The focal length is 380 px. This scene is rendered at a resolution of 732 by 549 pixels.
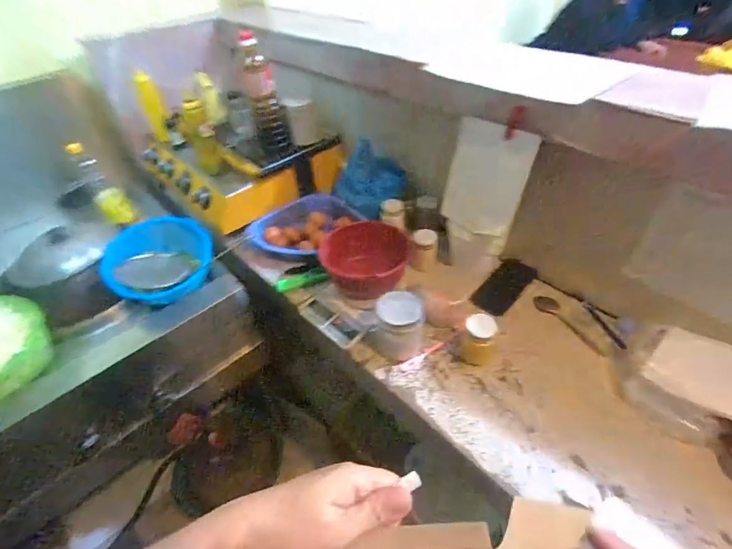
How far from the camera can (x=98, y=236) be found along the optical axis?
1.05 meters

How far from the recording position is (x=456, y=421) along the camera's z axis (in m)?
0.64

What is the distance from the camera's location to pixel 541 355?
2.389 feet

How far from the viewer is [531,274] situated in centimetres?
83.2

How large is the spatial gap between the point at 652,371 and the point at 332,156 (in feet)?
2.79

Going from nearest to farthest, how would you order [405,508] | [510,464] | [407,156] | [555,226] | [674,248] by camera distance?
[405,508]
[510,464]
[674,248]
[555,226]
[407,156]

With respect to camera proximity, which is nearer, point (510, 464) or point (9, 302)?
point (510, 464)

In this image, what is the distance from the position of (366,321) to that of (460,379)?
211 mm

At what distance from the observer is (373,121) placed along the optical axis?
1005 mm

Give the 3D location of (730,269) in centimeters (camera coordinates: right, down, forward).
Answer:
(58.3, -0.7, 61.0)

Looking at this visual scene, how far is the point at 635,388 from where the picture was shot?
632mm

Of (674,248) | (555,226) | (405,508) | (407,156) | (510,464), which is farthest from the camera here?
(407,156)

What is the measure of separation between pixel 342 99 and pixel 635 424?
944 millimetres

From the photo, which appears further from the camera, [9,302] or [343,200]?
[343,200]

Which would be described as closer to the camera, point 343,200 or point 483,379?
point 483,379

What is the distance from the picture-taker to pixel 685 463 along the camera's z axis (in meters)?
0.57

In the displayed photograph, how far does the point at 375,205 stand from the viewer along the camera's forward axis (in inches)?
40.87

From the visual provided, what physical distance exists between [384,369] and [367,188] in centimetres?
53.7

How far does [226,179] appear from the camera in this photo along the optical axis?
101.3 centimetres

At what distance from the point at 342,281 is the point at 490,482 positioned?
17.08 inches

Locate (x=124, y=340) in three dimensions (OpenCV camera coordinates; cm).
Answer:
(-55.6, 15.1, 87.8)

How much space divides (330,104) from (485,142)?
46.3 centimetres

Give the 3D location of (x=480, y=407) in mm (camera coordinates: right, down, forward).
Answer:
(195, 226, 649)
